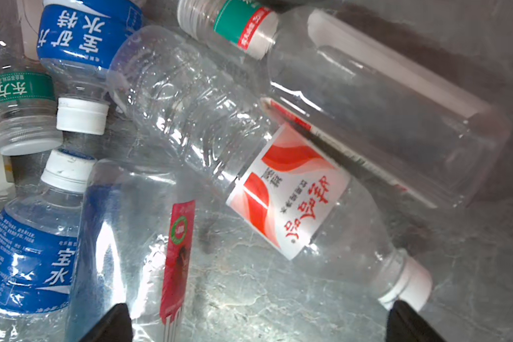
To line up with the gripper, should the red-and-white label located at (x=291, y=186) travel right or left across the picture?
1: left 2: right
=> 1: left
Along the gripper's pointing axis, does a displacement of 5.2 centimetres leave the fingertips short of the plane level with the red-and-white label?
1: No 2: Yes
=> 2: Yes
